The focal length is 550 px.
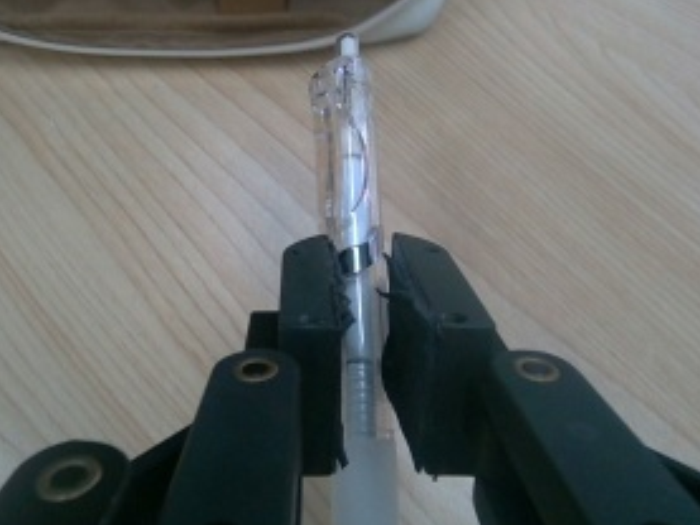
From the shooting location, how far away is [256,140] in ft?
0.601

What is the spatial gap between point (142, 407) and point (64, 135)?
0.104m

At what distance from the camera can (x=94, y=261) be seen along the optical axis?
0.535 feet

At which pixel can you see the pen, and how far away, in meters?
[352, 160], 0.098 meters

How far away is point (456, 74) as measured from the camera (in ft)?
0.642

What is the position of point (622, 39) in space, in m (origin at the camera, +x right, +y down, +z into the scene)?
(0.098, -0.081, 0.202)

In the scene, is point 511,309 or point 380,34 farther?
point 380,34

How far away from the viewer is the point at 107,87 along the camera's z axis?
195 mm

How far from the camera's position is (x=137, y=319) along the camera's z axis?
155mm

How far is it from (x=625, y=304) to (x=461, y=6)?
0.128 meters

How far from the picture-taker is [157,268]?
16.2 centimetres

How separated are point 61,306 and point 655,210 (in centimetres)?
17.9

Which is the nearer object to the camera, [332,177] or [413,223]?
[332,177]

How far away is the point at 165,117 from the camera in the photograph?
0.618ft

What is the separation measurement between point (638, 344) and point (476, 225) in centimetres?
5.3

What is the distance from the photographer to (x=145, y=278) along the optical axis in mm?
160

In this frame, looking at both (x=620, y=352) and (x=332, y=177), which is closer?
(x=332, y=177)

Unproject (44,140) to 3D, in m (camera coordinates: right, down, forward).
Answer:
(-0.108, -0.043, 0.185)

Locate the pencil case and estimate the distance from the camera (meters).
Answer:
(195,13), 0.200 meters
